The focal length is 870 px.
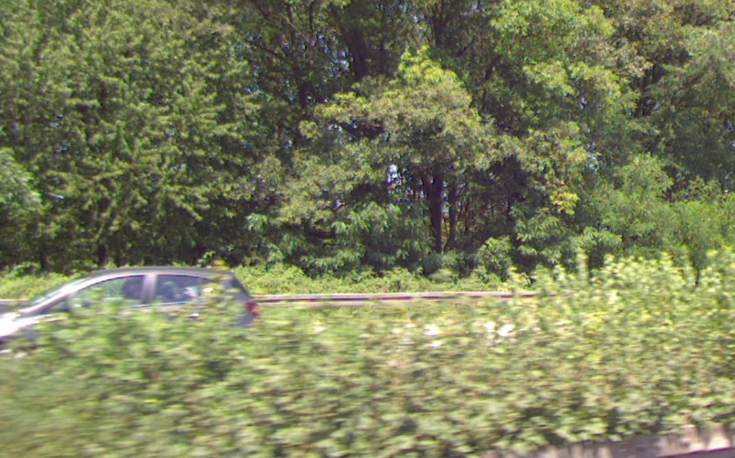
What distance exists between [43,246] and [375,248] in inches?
422

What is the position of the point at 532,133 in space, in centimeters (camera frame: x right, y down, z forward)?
(586, -327, 3042)

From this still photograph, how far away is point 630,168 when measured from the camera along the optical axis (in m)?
32.1

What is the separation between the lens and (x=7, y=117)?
91.6 feet

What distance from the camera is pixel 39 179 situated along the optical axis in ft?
90.6

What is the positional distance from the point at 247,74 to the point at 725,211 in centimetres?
1893

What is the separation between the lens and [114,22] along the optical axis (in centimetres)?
2670

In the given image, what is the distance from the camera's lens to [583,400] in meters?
3.13

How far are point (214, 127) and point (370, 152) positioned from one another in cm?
496

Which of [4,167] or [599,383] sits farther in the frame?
[4,167]

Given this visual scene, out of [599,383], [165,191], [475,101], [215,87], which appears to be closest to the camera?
[599,383]

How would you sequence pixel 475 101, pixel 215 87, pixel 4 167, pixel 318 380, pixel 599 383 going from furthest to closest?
pixel 475 101
pixel 215 87
pixel 4 167
pixel 599 383
pixel 318 380

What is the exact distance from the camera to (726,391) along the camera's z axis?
3.32 meters

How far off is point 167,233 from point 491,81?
12814 millimetres

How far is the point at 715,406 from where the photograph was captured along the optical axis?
10.8 feet

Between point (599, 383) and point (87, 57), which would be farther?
point (87, 57)

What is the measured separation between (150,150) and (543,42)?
14.9m

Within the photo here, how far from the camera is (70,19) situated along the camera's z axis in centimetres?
2768

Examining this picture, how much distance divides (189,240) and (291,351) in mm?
29145

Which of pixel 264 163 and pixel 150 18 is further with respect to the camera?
pixel 264 163

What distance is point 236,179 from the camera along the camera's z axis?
98.8ft

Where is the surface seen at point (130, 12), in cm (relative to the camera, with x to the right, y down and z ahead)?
(-709, -635, 2795)

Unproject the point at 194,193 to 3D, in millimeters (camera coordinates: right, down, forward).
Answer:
(-5631, -1154, 30118)
